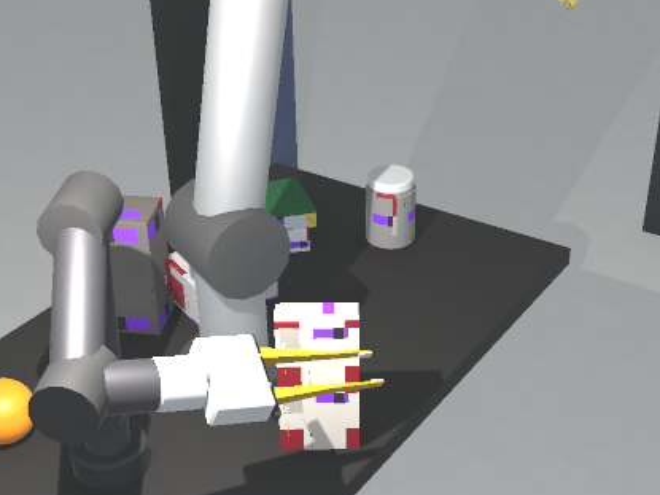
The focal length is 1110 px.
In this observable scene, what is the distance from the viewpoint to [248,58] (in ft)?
3.719

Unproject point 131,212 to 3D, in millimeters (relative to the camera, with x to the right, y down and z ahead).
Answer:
(-246, -43, 1379)

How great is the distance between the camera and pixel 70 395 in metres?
0.935

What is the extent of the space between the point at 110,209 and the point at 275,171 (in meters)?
0.797

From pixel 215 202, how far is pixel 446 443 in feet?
4.138

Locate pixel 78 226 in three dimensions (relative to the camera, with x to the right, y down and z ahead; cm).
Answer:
(-23.2, -1.9, 102.9)

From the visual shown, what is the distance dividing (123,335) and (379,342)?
1.089 ft

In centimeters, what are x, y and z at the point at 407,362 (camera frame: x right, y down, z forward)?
(9.7, 14.2, 138.0)

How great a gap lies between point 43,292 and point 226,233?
5.849 feet

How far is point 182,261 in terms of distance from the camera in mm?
1479

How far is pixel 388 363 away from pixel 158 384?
0.453m

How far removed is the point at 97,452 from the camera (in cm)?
118.6

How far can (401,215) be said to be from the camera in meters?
1.581

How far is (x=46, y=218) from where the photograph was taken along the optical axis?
102.9cm

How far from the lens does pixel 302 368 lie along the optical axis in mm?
1183

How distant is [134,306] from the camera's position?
142.1 centimetres

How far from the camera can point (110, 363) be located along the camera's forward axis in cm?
98.4
